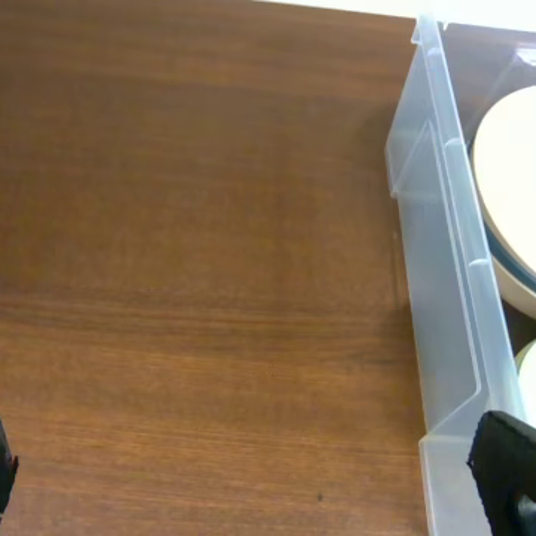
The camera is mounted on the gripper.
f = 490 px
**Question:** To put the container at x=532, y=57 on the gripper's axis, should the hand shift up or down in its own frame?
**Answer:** You'd move up.

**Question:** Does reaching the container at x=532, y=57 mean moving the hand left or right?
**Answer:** I'd say right.

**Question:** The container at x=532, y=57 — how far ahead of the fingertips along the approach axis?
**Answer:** 0.345 metres forward.

